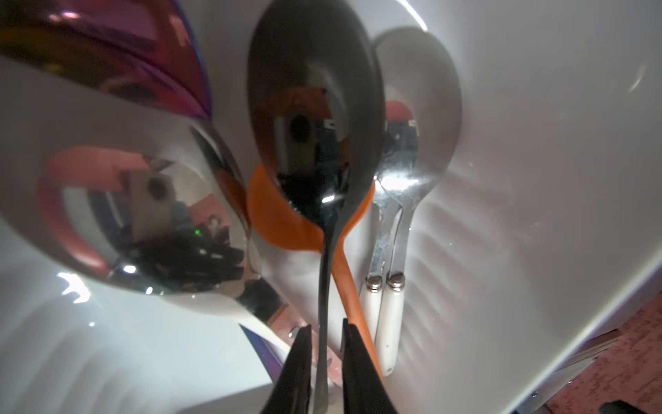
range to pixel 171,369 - 0.117 metres
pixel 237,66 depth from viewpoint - 0.065 metres
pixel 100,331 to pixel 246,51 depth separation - 0.025 metres
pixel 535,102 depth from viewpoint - 0.061 metres
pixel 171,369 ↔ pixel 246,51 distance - 0.141 metres
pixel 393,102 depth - 0.074 metres
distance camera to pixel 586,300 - 0.059 metres
